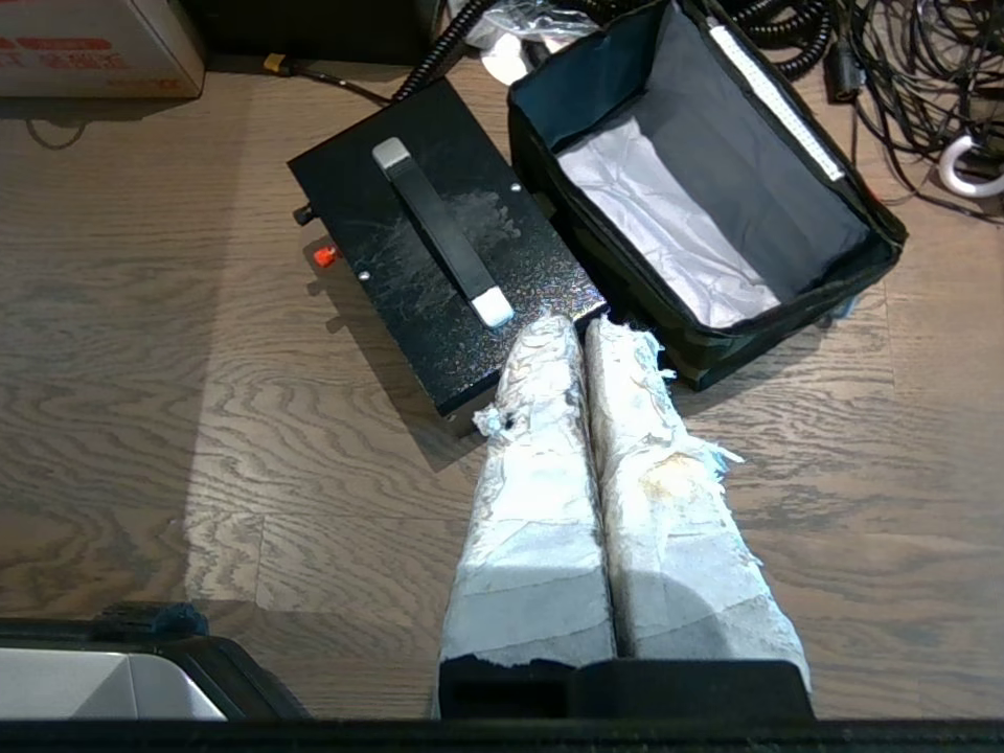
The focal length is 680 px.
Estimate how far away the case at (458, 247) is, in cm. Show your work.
Physical size ≈ 16.0 cm
Opposite edges: (372, 301), (533, 201)
Size in the image = √((533 − 372)² + (301 − 201)²) = 190 px
Depth = focal length × physical size / size in the image = 680 × 16.0 / 190 = 57.3 cm
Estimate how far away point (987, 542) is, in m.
0.64
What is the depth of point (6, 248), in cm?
73.2
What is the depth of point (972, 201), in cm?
71.7
